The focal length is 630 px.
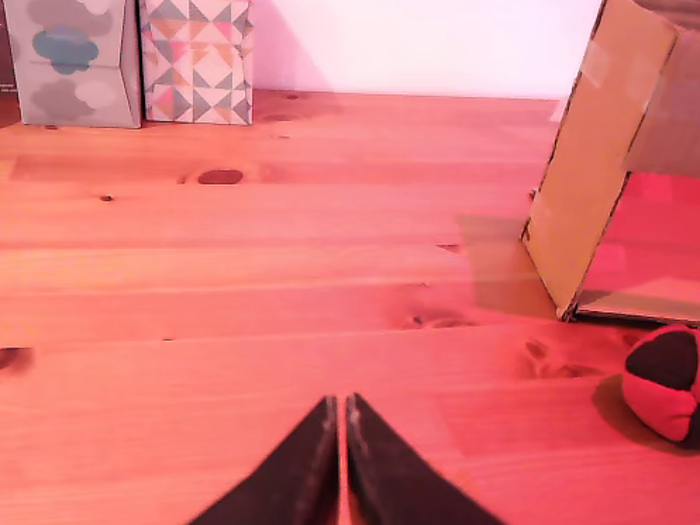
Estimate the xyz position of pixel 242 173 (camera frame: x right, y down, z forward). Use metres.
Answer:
(-0.089, -0.073, 0.522)

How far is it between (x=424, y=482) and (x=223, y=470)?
8.08 inches

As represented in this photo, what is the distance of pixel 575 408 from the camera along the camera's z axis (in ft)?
1.094

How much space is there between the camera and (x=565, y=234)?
1.338ft

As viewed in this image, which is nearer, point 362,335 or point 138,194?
point 362,335

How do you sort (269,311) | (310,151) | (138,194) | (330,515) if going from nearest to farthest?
1. (330,515)
2. (269,311)
3. (138,194)
4. (310,151)

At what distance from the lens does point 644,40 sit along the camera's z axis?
1.096 feet

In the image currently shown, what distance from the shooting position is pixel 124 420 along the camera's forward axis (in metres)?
0.291

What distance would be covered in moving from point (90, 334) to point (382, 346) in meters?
0.160

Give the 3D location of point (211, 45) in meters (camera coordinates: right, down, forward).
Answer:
(-0.123, -0.193, 0.563)

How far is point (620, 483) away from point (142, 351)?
24.1 cm

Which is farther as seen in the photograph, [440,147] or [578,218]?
[440,147]

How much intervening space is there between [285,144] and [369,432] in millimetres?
498

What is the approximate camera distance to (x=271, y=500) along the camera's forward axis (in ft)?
0.278

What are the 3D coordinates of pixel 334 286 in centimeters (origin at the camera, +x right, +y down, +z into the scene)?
(-1.0, 1.5, 40.2)

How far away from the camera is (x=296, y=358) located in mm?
341

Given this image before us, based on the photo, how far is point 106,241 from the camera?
0.414m

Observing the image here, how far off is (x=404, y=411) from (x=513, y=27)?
0.572 metres

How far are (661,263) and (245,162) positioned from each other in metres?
0.324

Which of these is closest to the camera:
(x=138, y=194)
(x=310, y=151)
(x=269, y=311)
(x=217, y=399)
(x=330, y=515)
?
(x=330, y=515)

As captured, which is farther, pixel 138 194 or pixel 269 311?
pixel 138 194

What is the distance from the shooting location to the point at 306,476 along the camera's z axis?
0.300 ft

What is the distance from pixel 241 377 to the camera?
1.062 ft
